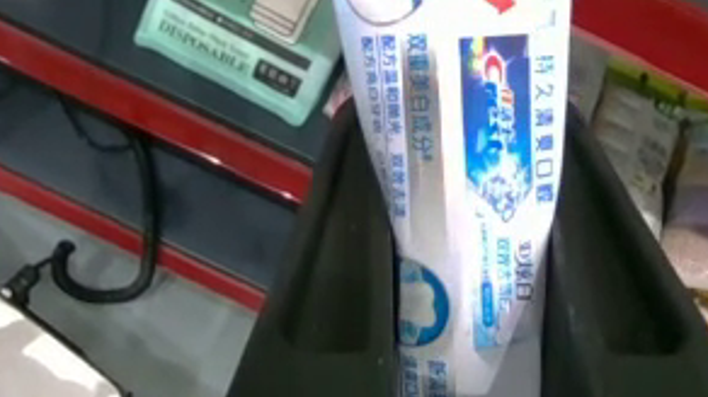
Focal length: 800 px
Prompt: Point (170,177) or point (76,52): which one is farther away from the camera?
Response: point (170,177)

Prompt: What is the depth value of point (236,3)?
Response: 71.6 centimetres

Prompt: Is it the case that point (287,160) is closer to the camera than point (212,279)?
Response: yes

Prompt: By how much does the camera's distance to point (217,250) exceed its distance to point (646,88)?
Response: 30.7 centimetres

